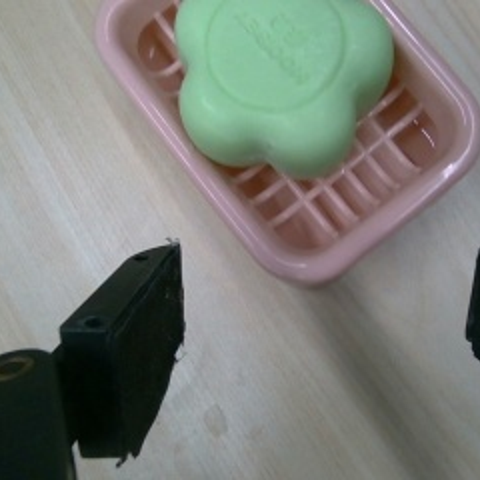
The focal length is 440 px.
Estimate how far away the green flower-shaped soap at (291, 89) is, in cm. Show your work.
Real span: about 5.7 cm
Edges: (183, 89), (383, 89)
Span in pixels = 383 - 183 = 200 px
Depth = focal length * real span / span in pixels = 440 * 5.7 / 200 = 12.5 cm
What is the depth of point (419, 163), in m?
0.152
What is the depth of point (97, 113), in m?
0.177
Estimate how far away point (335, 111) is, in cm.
11.7
